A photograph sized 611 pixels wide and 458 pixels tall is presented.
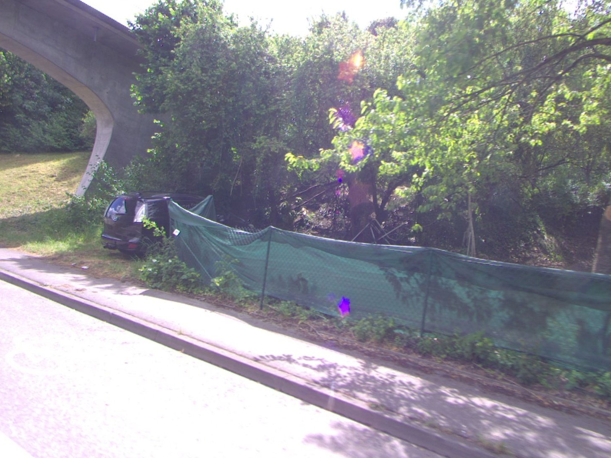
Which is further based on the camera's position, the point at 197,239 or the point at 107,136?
the point at 107,136

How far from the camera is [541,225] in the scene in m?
16.5

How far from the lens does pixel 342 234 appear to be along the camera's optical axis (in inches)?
636

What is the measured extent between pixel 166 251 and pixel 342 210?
34.7 ft

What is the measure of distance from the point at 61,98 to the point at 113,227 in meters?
23.2

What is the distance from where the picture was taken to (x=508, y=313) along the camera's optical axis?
490 centimetres

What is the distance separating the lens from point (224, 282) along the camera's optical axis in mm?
6949

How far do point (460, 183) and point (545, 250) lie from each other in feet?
33.1

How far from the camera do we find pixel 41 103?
94.9 feet

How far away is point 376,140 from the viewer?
5.14m

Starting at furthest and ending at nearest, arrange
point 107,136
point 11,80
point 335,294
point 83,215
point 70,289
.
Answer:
1. point 11,80
2. point 107,136
3. point 83,215
4. point 70,289
5. point 335,294

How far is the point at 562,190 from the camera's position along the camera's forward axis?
60.3ft

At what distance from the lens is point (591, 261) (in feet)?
48.5

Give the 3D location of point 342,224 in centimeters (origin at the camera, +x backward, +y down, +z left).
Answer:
(-1736, -17, -160)

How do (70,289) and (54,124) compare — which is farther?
(54,124)

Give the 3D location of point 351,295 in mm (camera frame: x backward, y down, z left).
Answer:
(-6268, 984, -704)

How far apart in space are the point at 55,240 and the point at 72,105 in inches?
798

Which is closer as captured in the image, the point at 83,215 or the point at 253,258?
the point at 253,258

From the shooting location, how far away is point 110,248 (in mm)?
10491

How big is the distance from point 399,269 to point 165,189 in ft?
36.7

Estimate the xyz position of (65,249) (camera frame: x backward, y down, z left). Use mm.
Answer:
(-11658, 529, 6446)

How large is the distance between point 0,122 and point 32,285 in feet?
84.3

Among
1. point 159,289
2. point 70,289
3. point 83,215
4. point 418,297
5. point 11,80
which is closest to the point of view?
point 418,297
